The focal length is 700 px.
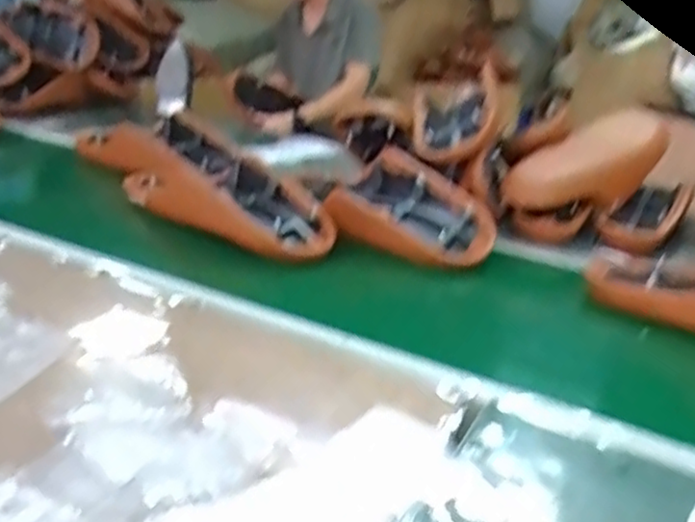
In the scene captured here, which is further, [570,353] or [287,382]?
[570,353]

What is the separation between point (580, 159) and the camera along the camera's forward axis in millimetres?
1454

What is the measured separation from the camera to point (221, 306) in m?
1.028

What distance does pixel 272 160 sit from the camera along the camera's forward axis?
179.7 centimetres

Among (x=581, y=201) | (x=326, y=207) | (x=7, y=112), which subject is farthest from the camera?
(x=7, y=112)

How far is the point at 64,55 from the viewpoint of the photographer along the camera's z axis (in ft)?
7.686

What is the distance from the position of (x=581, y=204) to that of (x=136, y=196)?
902mm

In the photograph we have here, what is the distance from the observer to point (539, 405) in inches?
32.04

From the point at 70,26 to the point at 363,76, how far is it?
98.1 cm

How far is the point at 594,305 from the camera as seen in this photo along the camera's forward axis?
1290 millimetres

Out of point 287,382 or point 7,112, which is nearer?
point 287,382

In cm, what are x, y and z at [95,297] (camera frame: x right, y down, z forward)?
(-38.5, 5.5, 107.1)

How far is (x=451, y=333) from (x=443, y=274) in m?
0.117

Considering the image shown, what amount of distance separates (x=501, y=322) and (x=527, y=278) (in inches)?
3.83

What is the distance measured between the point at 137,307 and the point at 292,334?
0.914ft

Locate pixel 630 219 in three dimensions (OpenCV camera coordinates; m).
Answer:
(0.553, -0.082, 1.369)

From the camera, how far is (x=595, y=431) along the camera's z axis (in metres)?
0.785

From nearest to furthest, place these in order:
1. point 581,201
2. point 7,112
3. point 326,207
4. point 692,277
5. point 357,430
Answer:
point 357,430 → point 692,277 → point 326,207 → point 581,201 → point 7,112

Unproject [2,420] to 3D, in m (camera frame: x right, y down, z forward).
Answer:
(-0.345, 0.159, 0.699)

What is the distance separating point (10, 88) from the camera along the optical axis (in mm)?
2214

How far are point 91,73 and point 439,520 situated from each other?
2.035 metres

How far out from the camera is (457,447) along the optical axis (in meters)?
0.748
